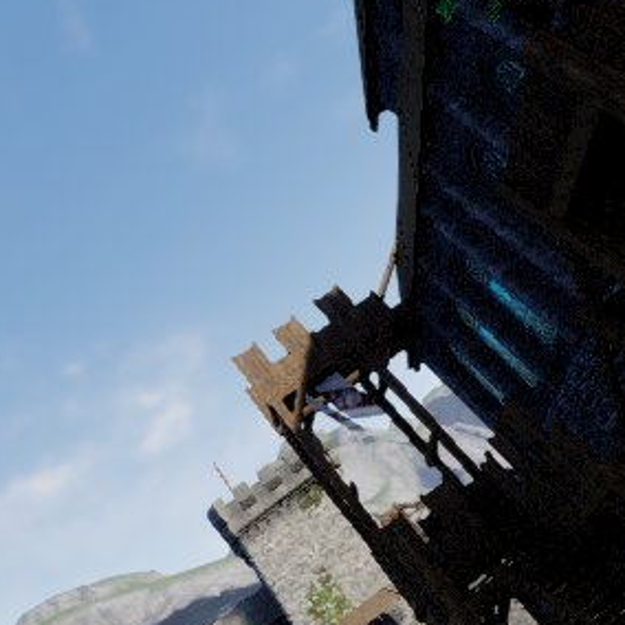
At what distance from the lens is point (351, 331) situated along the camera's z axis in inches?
1086

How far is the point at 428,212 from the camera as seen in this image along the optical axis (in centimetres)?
2243

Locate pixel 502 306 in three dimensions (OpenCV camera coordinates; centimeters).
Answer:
(568, -32, 2338)

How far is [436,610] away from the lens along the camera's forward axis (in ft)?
69.8

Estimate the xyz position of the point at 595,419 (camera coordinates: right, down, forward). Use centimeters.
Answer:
(747, 277, 2123)

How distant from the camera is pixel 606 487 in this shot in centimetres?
1499

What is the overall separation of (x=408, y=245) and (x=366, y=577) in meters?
36.7

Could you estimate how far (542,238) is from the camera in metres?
19.2

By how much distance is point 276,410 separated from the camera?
2629cm

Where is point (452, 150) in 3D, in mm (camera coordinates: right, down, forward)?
(3665, -4565, 19989)

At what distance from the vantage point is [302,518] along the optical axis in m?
58.3

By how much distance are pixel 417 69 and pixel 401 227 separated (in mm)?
9837

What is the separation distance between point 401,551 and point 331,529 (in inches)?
1499

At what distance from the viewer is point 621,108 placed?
972 centimetres

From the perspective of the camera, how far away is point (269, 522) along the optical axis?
58.1 metres
